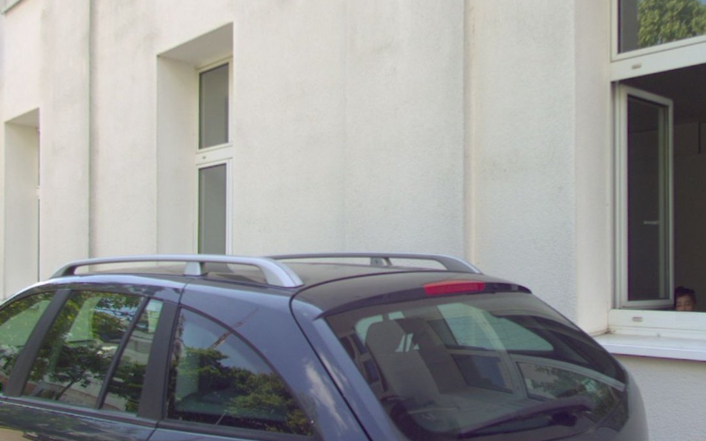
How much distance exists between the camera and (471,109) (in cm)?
354

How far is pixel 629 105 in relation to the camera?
11.5ft

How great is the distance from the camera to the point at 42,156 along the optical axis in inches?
347

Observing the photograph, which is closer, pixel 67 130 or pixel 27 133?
pixel 67 130

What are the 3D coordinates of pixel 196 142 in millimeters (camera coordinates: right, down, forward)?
(-1461, -701, 6208)

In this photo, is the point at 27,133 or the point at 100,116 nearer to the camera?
the point at 100,116

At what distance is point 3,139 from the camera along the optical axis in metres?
8.55

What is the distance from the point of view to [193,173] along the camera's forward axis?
6165 mm

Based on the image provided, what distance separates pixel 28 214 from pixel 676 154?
25.7 feet

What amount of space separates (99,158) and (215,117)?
1285 mm

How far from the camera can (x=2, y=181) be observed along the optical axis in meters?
8.63

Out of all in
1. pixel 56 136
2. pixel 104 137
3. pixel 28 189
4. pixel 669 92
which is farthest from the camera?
pixel 28 189

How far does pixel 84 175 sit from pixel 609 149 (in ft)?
17.1

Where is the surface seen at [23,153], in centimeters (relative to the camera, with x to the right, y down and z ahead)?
(-429, -83, 867)

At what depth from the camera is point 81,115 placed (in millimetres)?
6836

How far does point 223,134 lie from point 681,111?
4152 mm

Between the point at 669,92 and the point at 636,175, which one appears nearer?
the point at 636,175

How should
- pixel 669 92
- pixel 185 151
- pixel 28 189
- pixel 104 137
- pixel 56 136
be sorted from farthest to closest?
pixel 28 189 > pixel 56 136 > pixel 104 137 > pixel 185 151 > pixel 669 92

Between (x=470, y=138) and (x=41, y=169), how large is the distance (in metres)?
7.07

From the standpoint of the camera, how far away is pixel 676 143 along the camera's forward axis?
377cm

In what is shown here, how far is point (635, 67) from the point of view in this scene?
346cm

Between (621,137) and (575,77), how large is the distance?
1.58 ft

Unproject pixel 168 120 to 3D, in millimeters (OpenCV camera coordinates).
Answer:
(-1671, -869, 6015)
